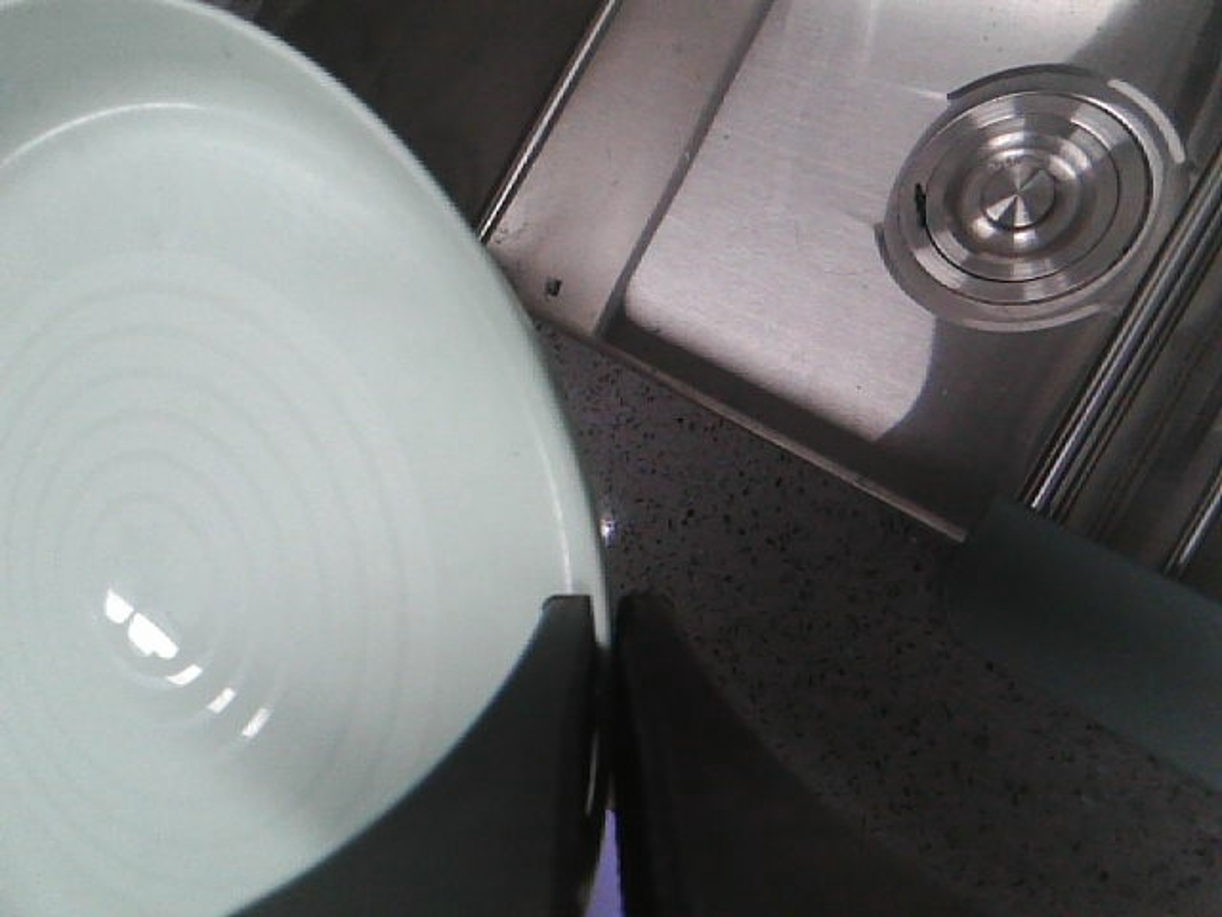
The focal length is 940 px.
Compute the depth of the round drain at (1028, 199) in camera coordinates. Answer in a sentence.
Answer: Its depth is about 470 mm.
width check, the round drain at (1028, 199) vs 200 mm: is it wider
Answer: no
